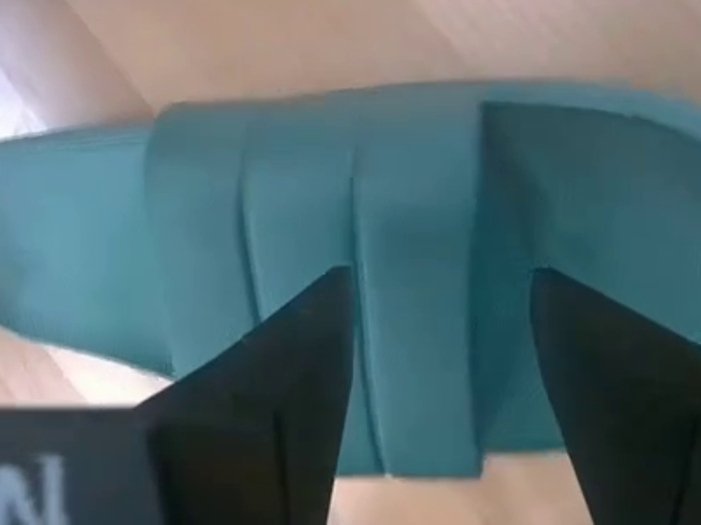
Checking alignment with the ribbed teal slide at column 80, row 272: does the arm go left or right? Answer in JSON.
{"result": "left"}
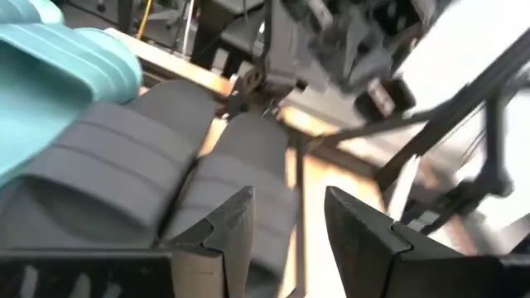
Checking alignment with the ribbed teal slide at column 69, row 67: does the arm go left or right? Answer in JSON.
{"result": "left"}
